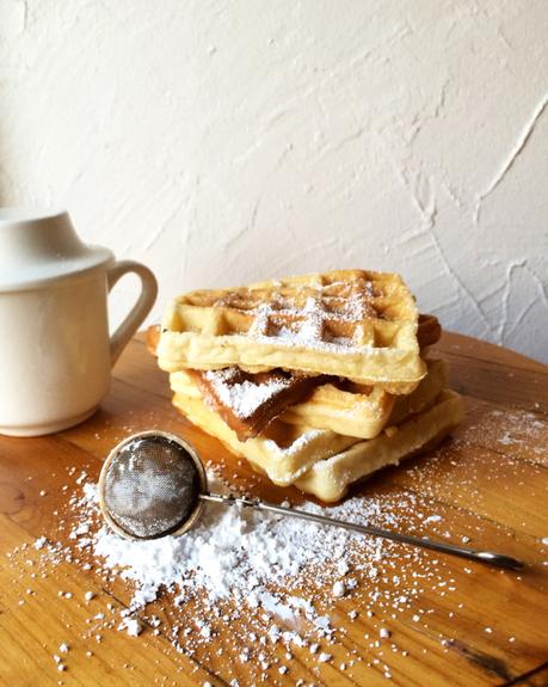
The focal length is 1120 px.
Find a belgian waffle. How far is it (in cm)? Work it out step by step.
Pixel: (423, 335)
Endpoints: (146, 339), (439, 330)
Span in pixels = sqrt((439 - 146)^2 + (339 - 330)^2) = 293 px
True span: about 15.6 cm
Depth = focal length * true span / span in pixels = 1120 * 15.6 / 293 = 59.6 cm
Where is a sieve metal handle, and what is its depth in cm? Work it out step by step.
Pixel: (374, 532)
Endpoints: (202, 494), (522, 565)
Span in pixels = sqrt((522 - 202)^2 + (565 - 494)^2) = 328 px
True span: about 13.8 cm
Depth = focal length * true span / span in pixels = 1120 * 13.8 / 328 = 47.1 cm
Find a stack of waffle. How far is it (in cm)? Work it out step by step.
Pixel: (309, 375)
Endpoints: (149, 342), (460, 402)
Span in pixels = sqrt((460 - 149)^2 + (402 - 342)^2) = 317 px
True span: about 15.6 cm
Depth = focal length * true span / span in pixels = 1120 * 15.6 / 317 = 55.1 cm
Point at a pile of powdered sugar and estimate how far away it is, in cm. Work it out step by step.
Pixel: (239, 552)
Endpoints: (96, 554), (385, 545)
Span in pixels = sqrt((385 - 96)^2 + (554 - 545)^2) = 289 px
True span: about 12.6 cm
Depth = focal length * true span / span in pixels = 1120 * 12.6 / 289 = 48.8 cm
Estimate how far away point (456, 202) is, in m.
0.78
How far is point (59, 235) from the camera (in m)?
0.60
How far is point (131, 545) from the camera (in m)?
0.50
